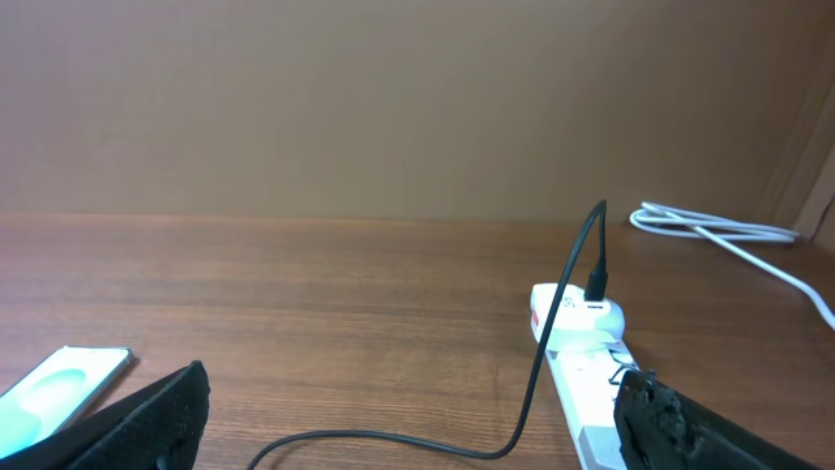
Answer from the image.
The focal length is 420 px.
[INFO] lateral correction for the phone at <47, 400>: left
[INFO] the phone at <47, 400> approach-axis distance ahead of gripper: 160 millimetres
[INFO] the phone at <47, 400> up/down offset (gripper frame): down 172 millimetres
